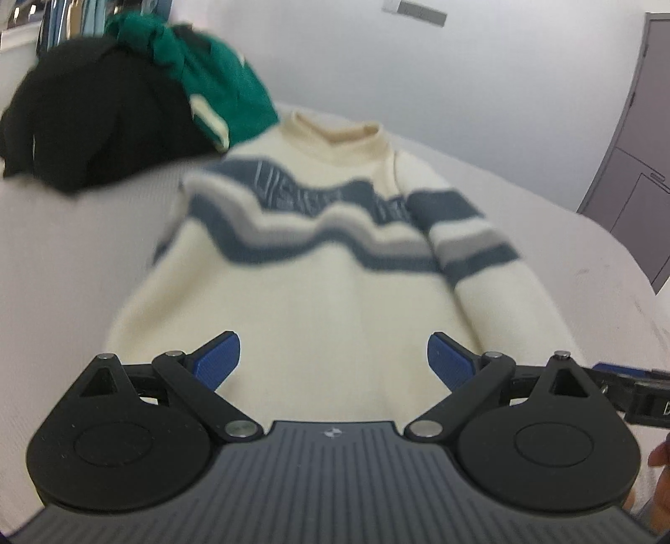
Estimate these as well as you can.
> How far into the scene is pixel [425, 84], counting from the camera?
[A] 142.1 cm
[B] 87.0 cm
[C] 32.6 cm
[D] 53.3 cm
[A] 142.1 cm
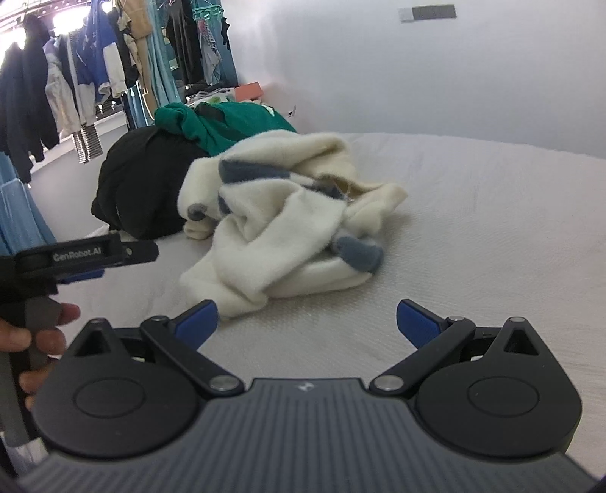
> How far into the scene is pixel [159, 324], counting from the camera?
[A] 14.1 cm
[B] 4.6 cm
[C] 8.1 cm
[C] 8.1 cm
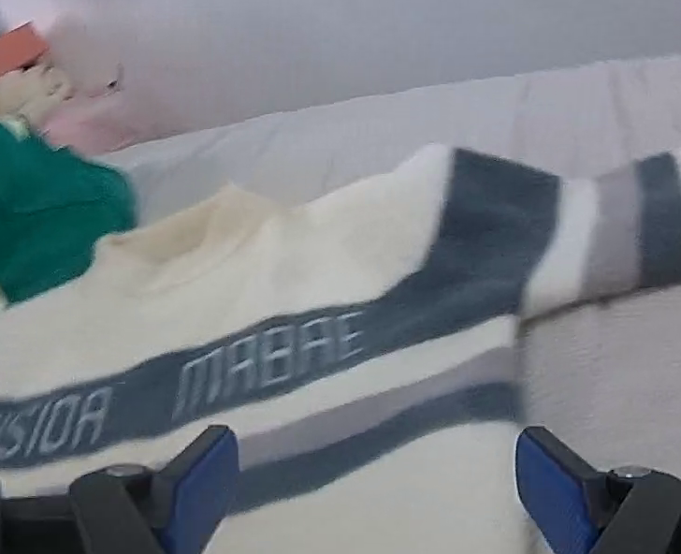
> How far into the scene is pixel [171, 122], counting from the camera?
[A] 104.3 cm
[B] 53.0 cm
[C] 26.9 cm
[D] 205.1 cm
[D] 205.1 cm
